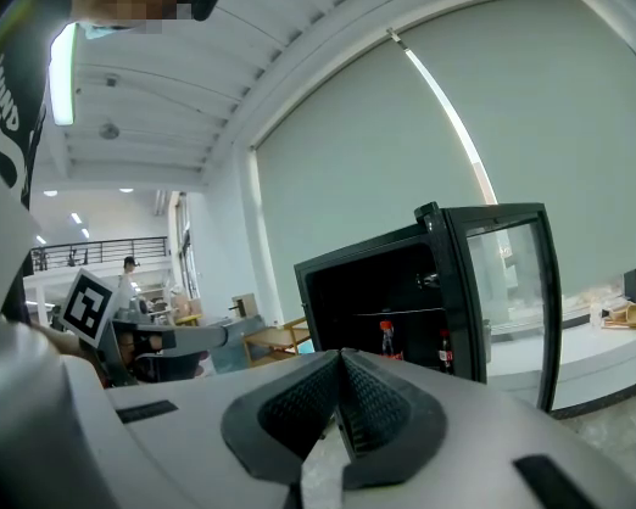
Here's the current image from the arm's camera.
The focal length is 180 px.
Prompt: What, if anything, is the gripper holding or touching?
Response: The gripper does not appear to be holding anything.

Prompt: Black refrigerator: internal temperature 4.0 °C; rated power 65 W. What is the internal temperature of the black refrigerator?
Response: 4.0 °C

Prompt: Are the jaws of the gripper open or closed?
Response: The gripper is closed, with the tips of its jaws together.

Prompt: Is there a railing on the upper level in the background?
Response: Yes, there is.

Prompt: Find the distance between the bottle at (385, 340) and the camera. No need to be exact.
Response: 0.4 m

